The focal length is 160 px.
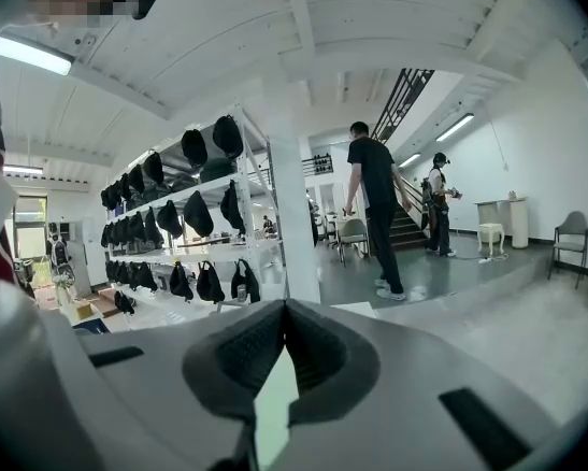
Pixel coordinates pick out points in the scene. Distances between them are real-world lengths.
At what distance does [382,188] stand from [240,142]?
1212 millimetres

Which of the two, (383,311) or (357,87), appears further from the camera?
(357,87)

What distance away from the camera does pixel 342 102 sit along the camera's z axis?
4.773 metres

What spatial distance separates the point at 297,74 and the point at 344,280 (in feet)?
8.009

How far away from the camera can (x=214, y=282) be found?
836mm

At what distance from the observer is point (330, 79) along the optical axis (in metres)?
3.681

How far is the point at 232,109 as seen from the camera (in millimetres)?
744

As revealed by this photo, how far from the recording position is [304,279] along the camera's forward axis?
1.252 m

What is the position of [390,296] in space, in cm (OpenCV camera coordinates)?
(97.5, 62.4, 148.3)

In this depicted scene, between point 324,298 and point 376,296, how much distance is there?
560 millimetres

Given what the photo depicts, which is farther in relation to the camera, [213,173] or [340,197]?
[340,197]

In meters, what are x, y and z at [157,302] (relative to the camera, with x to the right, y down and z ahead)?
(-1.085, 0.566, 1.025)

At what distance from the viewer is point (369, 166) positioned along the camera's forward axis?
4.272ft

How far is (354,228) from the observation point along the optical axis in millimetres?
2408

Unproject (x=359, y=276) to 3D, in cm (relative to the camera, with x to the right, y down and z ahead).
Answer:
(88.9, 56.8, 211.8)

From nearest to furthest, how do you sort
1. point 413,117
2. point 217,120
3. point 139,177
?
1. point 217,120
2. point 139,177
3. point 413,117

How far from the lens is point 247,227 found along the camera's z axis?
30.71 inches

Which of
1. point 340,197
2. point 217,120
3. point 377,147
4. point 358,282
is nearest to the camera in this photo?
point 217,120

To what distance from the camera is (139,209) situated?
3.203ft

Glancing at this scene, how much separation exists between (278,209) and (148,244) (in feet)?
5.234

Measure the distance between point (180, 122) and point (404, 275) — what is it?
3.418 meters

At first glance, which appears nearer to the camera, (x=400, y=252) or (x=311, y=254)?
(x=311, y=254)

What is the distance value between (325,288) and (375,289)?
59.0cm
